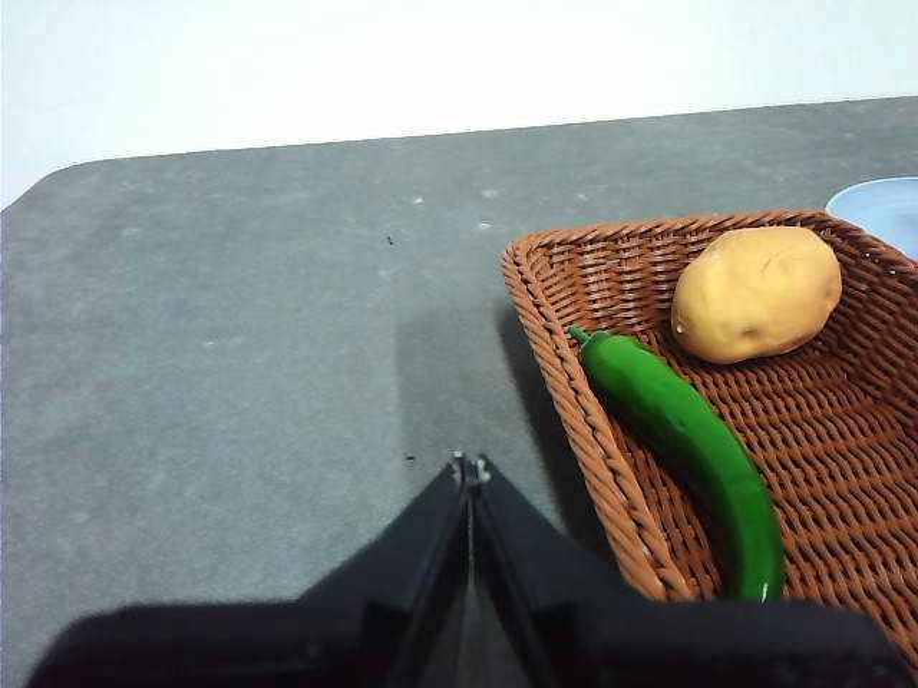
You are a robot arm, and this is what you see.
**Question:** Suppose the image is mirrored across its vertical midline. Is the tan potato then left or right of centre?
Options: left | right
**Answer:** left

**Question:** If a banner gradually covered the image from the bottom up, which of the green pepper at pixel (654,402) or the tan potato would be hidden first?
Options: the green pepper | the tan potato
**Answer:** the green pepper

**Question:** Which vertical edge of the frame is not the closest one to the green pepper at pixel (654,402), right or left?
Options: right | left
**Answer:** left

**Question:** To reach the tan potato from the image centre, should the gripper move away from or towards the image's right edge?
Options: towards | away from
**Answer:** towards

